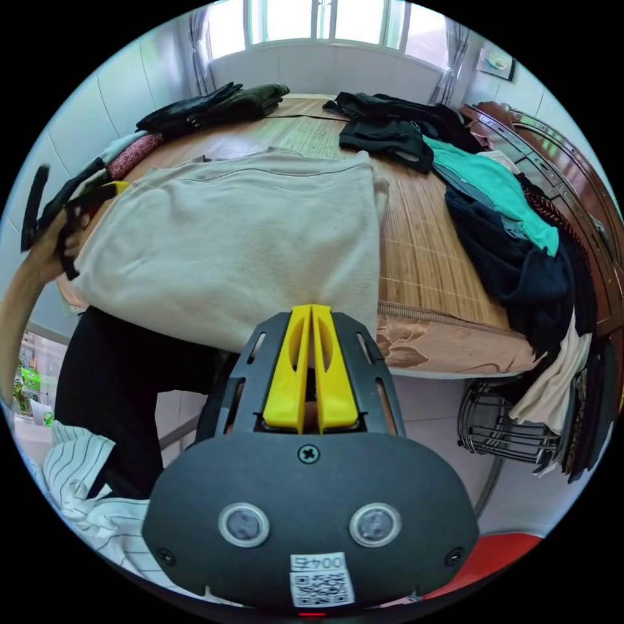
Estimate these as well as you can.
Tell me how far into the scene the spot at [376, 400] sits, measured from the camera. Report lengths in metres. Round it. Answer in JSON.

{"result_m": 0.07}

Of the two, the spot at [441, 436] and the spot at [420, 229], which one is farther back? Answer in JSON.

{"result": "spot at [441, 436]"}

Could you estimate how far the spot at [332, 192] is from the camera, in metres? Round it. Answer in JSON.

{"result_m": 0.22}

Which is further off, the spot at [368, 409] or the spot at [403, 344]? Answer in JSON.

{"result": "spot at [403, 344]"}

